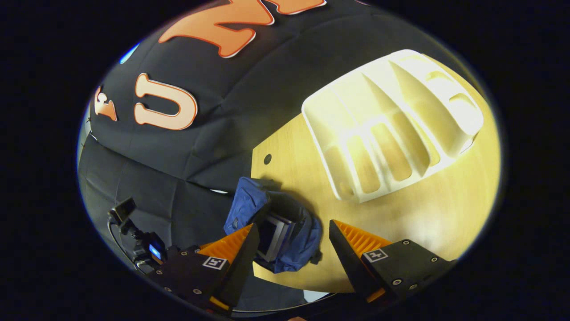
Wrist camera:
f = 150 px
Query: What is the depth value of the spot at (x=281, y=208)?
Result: about 410 mm
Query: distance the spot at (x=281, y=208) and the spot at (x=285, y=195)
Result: about 50 mm
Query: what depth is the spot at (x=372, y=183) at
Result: about 290 mm
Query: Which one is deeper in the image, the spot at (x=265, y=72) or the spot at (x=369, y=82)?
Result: the spot at (x=265, y=72)
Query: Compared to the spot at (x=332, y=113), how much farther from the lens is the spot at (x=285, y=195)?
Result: about 111 mm
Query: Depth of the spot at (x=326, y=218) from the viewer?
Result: about 359 mm
